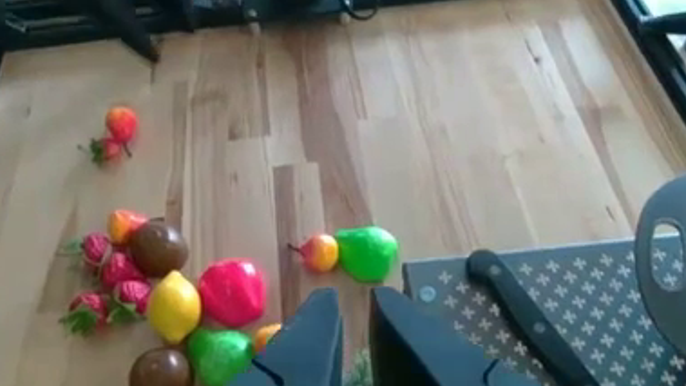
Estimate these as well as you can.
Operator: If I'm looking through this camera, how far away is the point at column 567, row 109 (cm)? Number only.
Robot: 60.8
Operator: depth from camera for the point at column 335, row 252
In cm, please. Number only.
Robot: 49.9
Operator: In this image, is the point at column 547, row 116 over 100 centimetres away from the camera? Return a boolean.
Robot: False
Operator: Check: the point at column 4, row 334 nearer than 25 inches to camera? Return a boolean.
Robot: True
